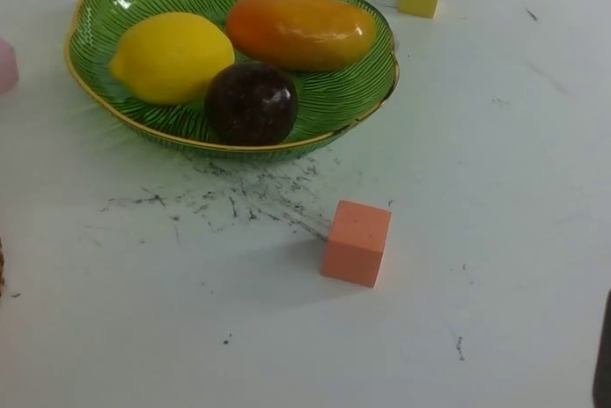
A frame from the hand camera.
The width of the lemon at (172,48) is 6 cm.
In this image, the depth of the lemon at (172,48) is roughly 54 cm.
